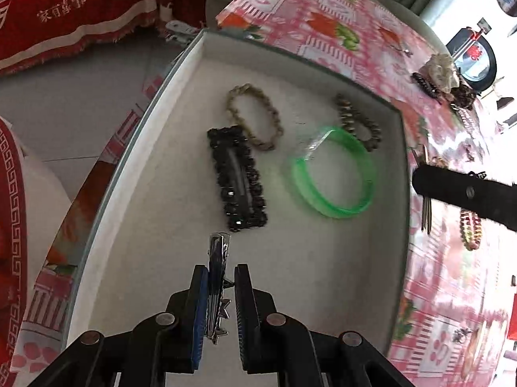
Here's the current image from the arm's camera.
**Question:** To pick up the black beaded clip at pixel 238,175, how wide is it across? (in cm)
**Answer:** Approximately 2.9 cm.

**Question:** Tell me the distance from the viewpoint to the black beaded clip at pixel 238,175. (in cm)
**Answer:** Approximately 16.5 cm.

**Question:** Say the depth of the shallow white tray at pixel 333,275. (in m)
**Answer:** Approximately 0.162 m.

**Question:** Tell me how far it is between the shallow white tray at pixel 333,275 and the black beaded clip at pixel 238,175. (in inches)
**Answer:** Approximately 3.9 in.

